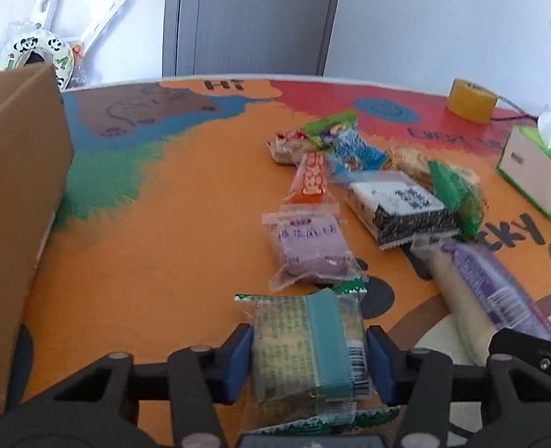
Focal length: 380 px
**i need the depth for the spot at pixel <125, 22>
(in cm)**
149.1 cm.

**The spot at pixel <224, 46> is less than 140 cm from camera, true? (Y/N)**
N.

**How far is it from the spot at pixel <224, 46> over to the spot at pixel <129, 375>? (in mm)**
1900 mm.

